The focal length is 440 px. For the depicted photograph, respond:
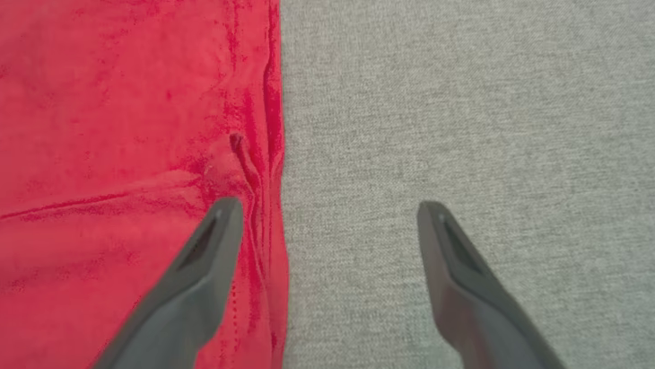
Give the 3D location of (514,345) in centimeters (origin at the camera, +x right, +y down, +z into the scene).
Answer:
(2.9, 2.5, 7.0)

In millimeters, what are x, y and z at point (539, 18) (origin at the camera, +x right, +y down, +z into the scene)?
(93, -73, 193)

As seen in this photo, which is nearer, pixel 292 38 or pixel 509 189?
pixel 509 189

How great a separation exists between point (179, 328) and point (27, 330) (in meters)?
0.125

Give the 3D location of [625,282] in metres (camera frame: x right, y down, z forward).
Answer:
(0.098, 0.032, 0.147)

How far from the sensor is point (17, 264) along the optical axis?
16.5 cm

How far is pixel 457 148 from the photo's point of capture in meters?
0.170

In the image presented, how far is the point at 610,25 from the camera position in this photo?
0.188m

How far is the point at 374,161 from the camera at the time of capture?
6.74 inches

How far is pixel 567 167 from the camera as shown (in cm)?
16.3

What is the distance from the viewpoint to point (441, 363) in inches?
5.65

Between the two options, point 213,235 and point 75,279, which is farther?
point 75,279

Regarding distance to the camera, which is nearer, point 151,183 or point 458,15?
point 151,183

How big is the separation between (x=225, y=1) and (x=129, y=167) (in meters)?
0.093

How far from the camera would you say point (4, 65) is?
0.212m

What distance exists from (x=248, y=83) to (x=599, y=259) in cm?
14.4

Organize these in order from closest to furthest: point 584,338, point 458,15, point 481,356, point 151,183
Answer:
point 481,356 → point 584,338 → point 151,183 → point 458,15

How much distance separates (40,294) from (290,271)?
9.5 centimetres

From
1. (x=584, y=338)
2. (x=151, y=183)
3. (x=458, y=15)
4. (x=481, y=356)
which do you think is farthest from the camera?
(x=458, y=15)

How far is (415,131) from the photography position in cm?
17.5

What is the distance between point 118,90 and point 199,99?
41mm

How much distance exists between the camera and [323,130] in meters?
0.179

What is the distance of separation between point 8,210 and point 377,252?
0.497 ft
